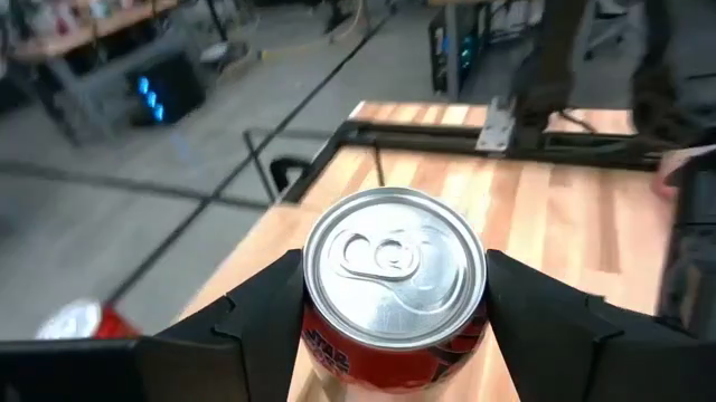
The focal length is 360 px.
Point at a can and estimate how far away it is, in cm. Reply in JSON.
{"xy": [396, 273], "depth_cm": 10.1}
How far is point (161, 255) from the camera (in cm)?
181.8
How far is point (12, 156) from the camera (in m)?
3.12
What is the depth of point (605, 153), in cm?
58.6
